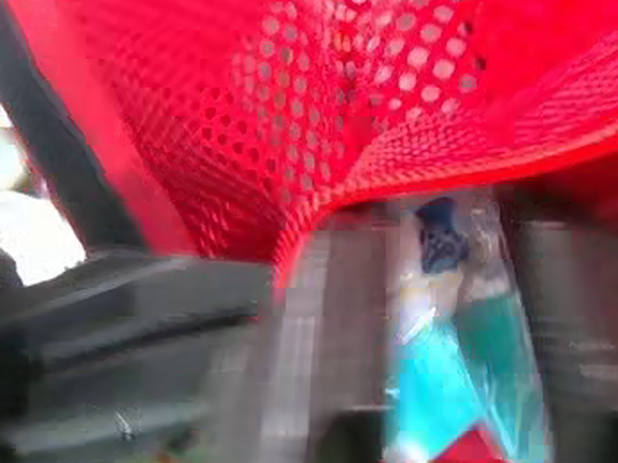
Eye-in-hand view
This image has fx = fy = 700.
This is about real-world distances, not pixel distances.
Give me the direct distance from the spot at (234, 99) to the spot at (379, 59).
approx. 0.043 m
Give me the range from the camera to the spot at (181, 93).
approx. 0.173 m
Depth of the spot at (483, 399) from the viewer?
approx. 0.093 m
Guess how far the spot at (558, 147) is from the lens.
approx. 0.066 m
Which is farther from the spot the photo was taken from, the spot at (234, 99) or the spot at (461, 101)?
the spot at (234, 99)
What's the z-distance of the spot at (308, 158) from the camera?
approx. 0.145 m
What is the Euclidean distance between the spot at (461, 101) and the spot at (483, 399)?
approx. 0.051 m
How far does the spot at (379, 59) lie from the point of view of this shot?
approx. 0.132 m
